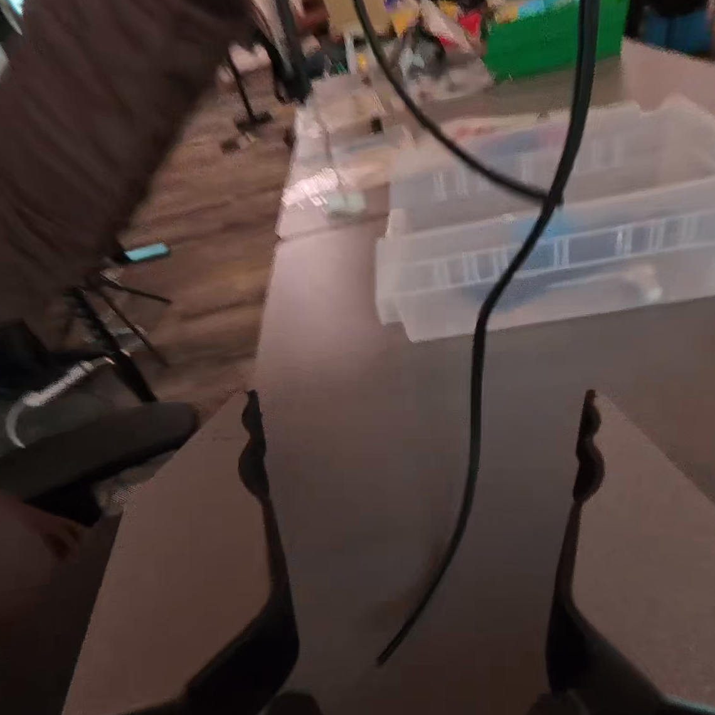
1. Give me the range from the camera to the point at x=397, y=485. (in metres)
0.327 m.
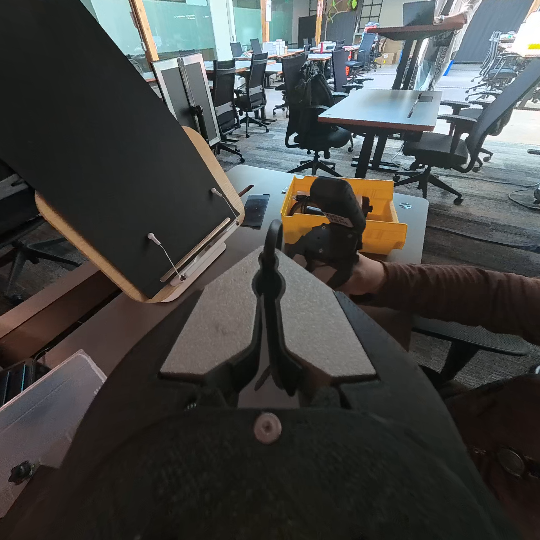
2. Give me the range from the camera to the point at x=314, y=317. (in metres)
0.083 m.
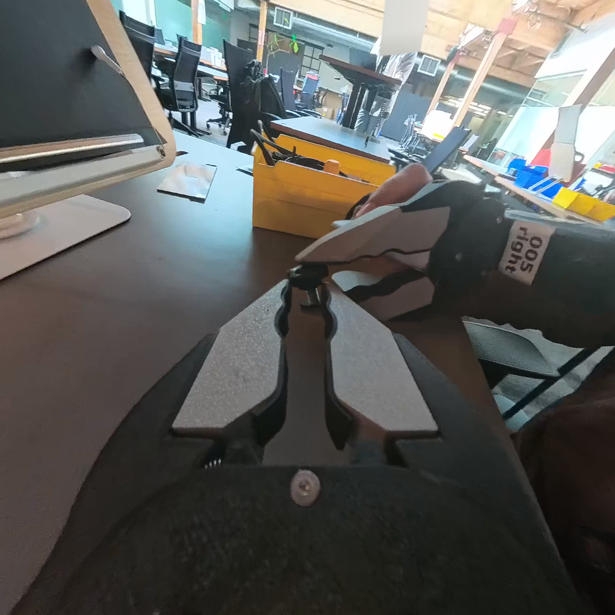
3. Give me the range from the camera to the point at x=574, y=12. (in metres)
4.326 m.
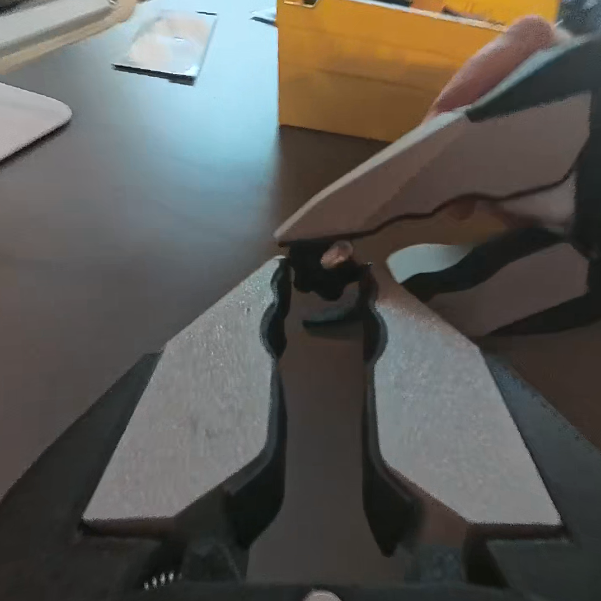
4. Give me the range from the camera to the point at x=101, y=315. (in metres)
0.227 m.
